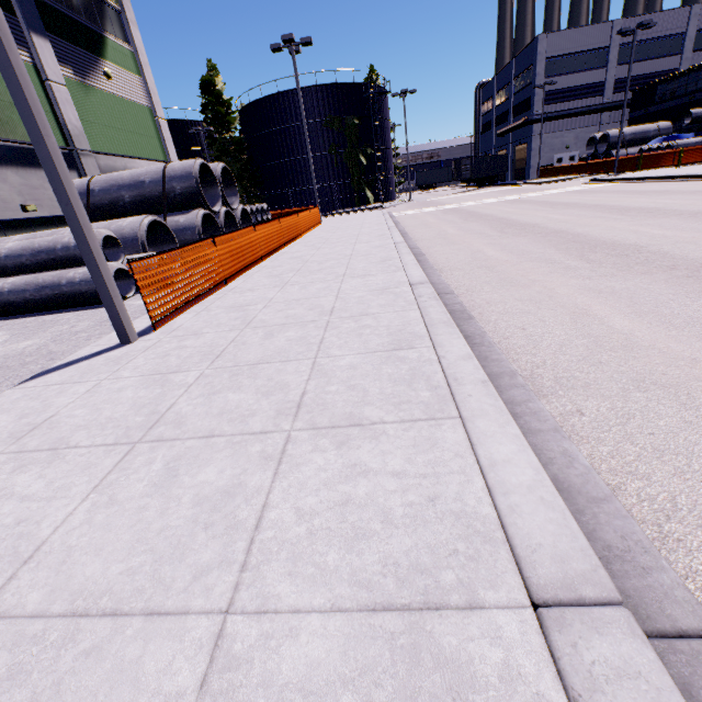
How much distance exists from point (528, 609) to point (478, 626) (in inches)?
8.2

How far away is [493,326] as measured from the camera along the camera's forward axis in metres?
4.56

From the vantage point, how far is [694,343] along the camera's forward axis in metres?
3.47

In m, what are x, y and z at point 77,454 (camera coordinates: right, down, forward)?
(-2.14, 0.81, 2.74)

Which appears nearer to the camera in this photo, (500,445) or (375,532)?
(375,532)

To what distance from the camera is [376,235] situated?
43.0 feet

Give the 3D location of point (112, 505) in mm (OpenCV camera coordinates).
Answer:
(-1487, 960, 2188)

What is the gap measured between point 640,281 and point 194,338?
6669mm

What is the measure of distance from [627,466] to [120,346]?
5.96 meters

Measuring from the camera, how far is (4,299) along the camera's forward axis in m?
8.91

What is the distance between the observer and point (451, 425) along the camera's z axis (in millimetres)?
2436

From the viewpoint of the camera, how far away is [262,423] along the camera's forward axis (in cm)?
277

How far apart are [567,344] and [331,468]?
3061mm

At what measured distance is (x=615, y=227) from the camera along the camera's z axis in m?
9.41

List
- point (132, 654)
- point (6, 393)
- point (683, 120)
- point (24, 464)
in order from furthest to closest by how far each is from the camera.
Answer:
point (683, 120)
point (6, 393)
point (24, 464)
point (132, 654)

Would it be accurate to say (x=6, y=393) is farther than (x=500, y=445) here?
Yes

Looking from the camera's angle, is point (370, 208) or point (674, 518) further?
point (370, 208)

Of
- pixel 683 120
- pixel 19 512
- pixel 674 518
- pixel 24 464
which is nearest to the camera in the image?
pixel 674 518

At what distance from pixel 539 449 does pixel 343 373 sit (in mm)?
1724

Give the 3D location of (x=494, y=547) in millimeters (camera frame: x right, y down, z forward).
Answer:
(652, 897, 1599)

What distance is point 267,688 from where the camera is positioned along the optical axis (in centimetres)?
125

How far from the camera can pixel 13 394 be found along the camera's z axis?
4.03 metres

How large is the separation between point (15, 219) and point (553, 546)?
18139 millimetres
